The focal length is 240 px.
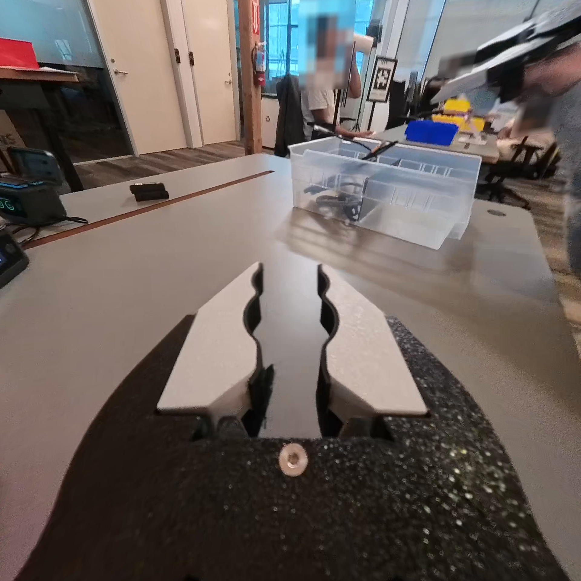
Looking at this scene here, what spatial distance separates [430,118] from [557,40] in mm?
2105

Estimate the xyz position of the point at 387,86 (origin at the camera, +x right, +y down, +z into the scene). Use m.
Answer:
(0.894, -1.876, 2.248)

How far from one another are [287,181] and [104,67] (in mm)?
3920

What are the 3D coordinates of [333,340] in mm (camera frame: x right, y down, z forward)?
(15, 17, 83)

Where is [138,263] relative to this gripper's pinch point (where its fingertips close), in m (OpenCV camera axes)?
(-0.188, -0.018, 0.149)

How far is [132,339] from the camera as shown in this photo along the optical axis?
0.699 feet

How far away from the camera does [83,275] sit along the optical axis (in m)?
0.276

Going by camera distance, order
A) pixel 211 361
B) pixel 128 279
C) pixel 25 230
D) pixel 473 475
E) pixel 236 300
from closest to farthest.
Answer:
pixel 473 475, pixel 211 361, pixel 236 300, pixel 128 279, pixel 25 230

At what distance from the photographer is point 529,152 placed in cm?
225.0

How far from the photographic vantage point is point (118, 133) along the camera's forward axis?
10.655 ft

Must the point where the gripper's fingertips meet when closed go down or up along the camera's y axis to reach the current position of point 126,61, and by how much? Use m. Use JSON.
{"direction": "up", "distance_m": 2.808}

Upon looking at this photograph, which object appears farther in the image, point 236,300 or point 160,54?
point 160,54

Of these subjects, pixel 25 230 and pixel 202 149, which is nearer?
pixel 25 230

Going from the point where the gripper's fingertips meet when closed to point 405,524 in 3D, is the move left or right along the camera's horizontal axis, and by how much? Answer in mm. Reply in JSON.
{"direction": "right", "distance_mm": 20}

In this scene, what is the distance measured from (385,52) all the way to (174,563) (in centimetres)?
714.0

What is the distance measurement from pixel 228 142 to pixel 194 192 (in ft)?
16.262

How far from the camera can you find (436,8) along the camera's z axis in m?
4.337

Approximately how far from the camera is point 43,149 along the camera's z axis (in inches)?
108.80

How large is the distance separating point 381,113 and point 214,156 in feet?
9.361

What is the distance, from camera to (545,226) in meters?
2.364

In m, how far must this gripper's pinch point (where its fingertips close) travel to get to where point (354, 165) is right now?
0.291

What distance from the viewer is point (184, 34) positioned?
336.5cm

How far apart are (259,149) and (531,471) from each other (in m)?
4.072

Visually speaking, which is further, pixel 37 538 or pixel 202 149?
pixel 202 149

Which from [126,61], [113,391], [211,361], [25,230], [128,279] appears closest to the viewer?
[211,361]

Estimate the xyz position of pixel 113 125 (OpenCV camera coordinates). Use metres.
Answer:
(-2.301, -2.136, 3.160)

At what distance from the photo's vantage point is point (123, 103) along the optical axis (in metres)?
3.132
